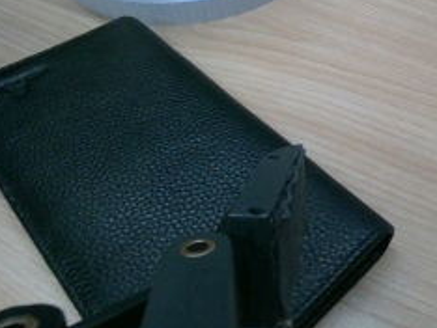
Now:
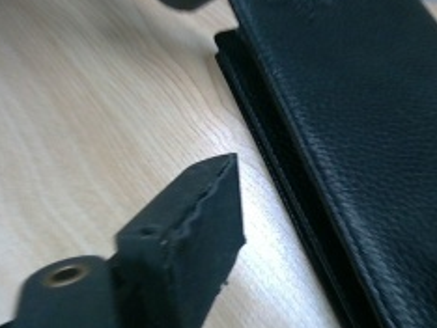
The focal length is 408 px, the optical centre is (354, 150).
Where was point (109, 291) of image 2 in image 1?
on the gripper
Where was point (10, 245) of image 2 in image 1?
out of view
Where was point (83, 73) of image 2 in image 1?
out of view
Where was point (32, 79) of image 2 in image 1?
out of view
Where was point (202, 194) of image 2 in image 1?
on the gripper
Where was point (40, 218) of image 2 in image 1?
out of view
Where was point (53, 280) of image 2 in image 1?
on the gripper
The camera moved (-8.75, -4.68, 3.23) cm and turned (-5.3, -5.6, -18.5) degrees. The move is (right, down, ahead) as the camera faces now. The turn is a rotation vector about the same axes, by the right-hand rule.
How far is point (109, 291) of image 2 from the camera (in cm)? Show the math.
Match in image 1: it moves with the camera, so can't triangulate
Depth by eye: about 5.6 cm
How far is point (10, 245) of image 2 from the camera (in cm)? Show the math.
Match in image 1: out of view, so can't triangulate
Depth by eye: about 11.8 cm
